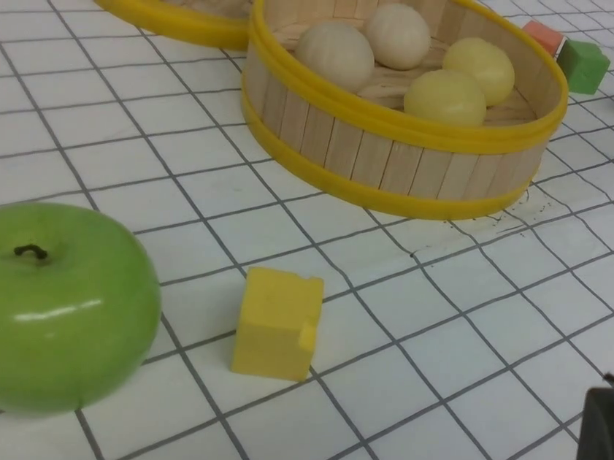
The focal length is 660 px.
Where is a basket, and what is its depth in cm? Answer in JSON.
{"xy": [403, 165], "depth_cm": 38.2}
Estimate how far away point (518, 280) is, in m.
0.387
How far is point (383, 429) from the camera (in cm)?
28.6
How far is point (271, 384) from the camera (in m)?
0.288
